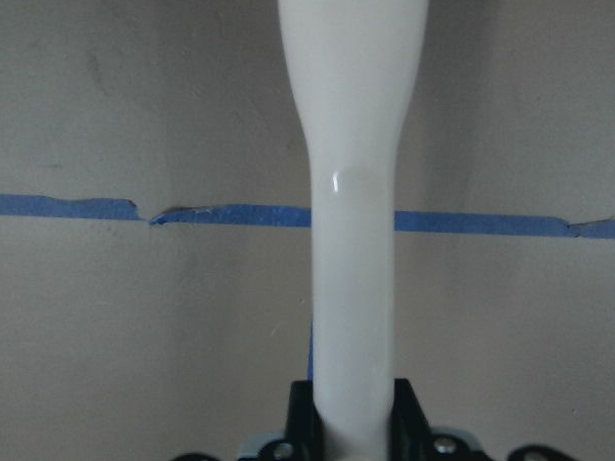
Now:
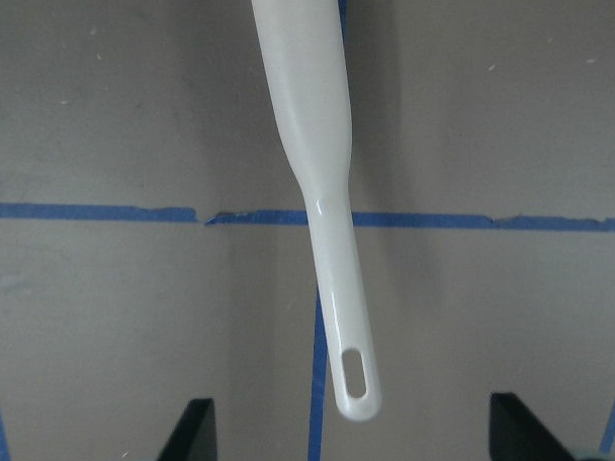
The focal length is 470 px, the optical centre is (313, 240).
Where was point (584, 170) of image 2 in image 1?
out of view
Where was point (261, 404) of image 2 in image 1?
[238, 443]
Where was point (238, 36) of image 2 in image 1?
out of view
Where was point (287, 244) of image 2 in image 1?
[271, 252]
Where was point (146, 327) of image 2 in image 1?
[79, 353]
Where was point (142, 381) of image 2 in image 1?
[81, 416]
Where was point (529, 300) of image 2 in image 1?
[602, 330]
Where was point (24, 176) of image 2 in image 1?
out of view
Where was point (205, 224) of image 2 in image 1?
[151, 223]
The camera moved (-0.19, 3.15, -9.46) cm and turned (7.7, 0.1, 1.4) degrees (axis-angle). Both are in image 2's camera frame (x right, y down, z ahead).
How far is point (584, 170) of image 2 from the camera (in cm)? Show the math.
In image 1: out of view, so can't triangulate
Depth by eye ≈ 29.3 cm
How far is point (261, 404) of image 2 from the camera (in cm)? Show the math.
In image 1: (238, 443)
Lens distortion: small
Without the rotation = (238, 443) rotated by (-7.7, -0.1, -1.4) degrees = (238, 525)
Parallax in y = 525 − 404 = 121 px
Pixels from centre = 525 − 240 = 285 px
Depth = (focal length × move down − pixels from centre × move ahead) ÷ parallax = (470 × 3.15 − 285 × (-9.46)) ÷ 121 = (1480.5 − (-2696.1)) ÷ 121 = 4176.6 ÷ 121 = 34.5 cm
